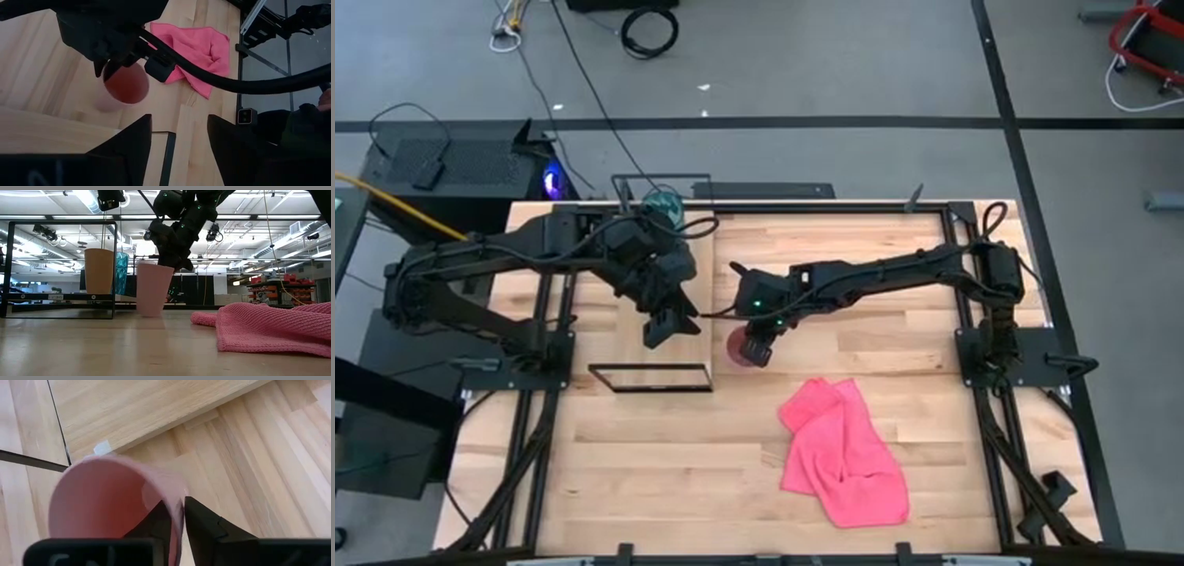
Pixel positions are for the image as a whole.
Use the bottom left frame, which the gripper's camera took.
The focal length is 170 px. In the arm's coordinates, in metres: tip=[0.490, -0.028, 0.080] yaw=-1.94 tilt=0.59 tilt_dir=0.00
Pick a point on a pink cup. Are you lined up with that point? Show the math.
Pink cup: at (98, 506)
Going straight down, the gripper lands at: (191, 504)
Gap right in the picture ≈ -0.069 m
Gap up in the picture ≈ -0.003 m
Picture right, in the arm's axes = (cos(yaw), sin(yaw)) = (cos(-1.94), sin(-1.94)) = (-0.361, -0.933)
Picture up, in the arm's axes = (-sin(yaw), cos(yaw)) = (0.933, -0.361)
Move = gap right × picture right + gap up × picture up = -0.069 × (-0.361, -0.933) + (-0.003) × (0.933, -0.361) = (0.022, 0.065) m
Goal = tip + move = (0.490, -0.028) + (0.022, 0.065) = (0.512, 0.037) m
Distance to move = √(0.022² + 0.065²) = 0.069 m
Lined up (within 0.02 m)? 0.069 ≥ 0.02, so no
